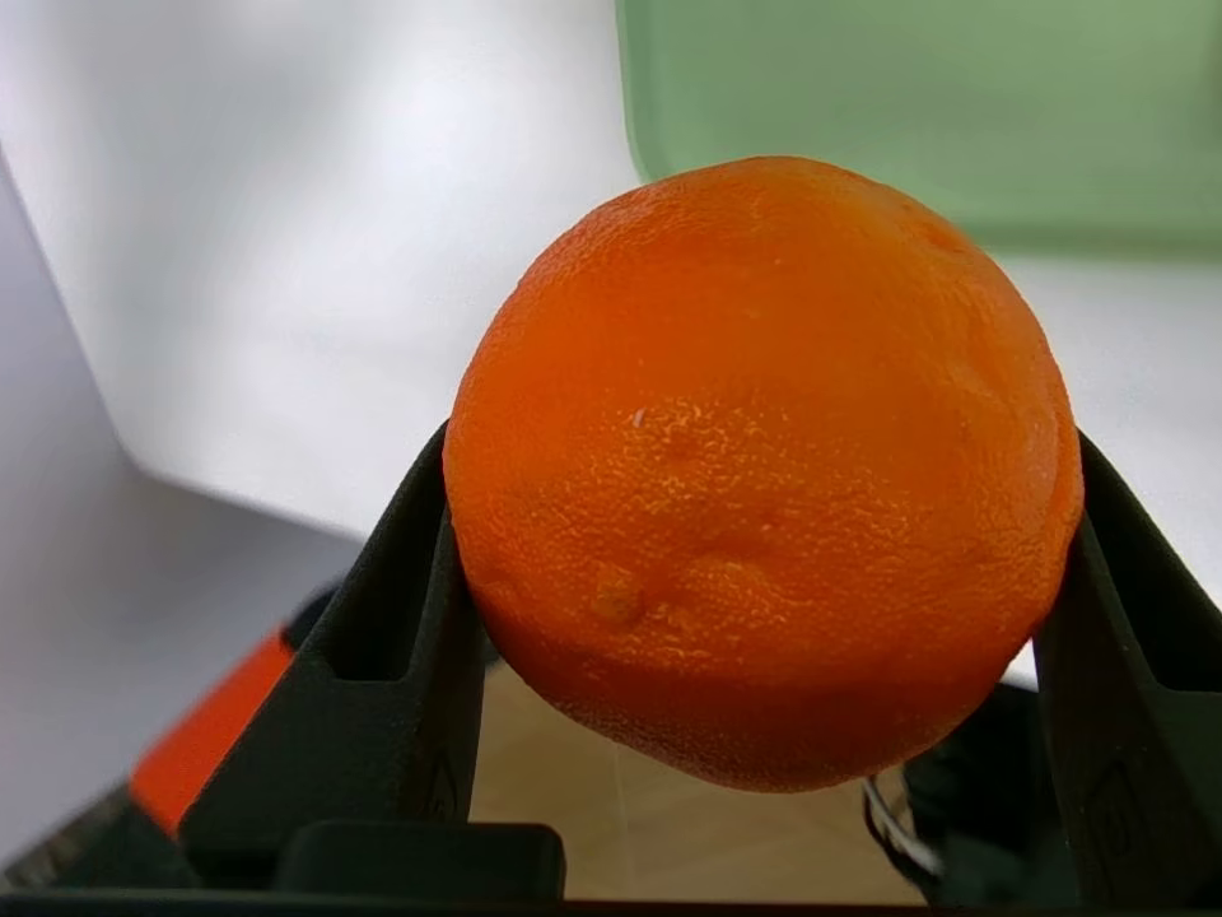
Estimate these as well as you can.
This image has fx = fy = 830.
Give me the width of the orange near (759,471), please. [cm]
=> Around 6.1 cm.
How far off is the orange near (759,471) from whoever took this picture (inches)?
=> Around 2.7 in.
